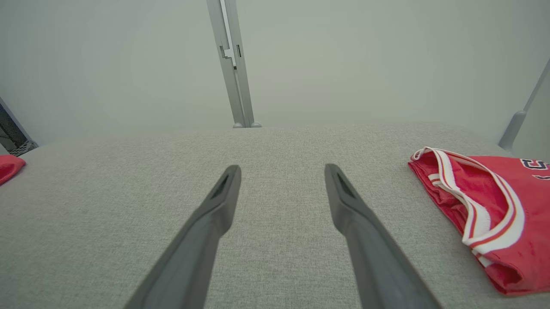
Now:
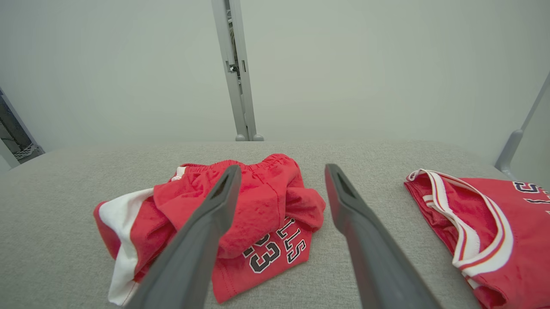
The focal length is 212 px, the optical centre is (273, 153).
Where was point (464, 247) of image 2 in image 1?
[474, 224]
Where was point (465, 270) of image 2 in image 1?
[475, 248]
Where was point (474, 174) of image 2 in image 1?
[479, 153]
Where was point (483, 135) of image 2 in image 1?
[485, 117]
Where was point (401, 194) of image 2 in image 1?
[406, 174]
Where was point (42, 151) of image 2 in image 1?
[36, 145]
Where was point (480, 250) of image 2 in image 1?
[491, 227]
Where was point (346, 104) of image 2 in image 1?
[346, 88]
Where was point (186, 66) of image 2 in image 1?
[179, 52]
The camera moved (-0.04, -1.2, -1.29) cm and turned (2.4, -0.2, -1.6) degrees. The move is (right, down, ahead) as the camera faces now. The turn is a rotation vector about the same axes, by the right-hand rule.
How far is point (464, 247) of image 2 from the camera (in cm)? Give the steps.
Same point in image 1: (474, 224)
Lens distortion: too large to triangulate
Estimated depth ≈ 19.7 cm
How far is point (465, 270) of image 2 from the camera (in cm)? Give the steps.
Same point in image 1: (475, 248)
Lens distortion: too large to triangulate
Estimated depth ≈ 18.0 cm
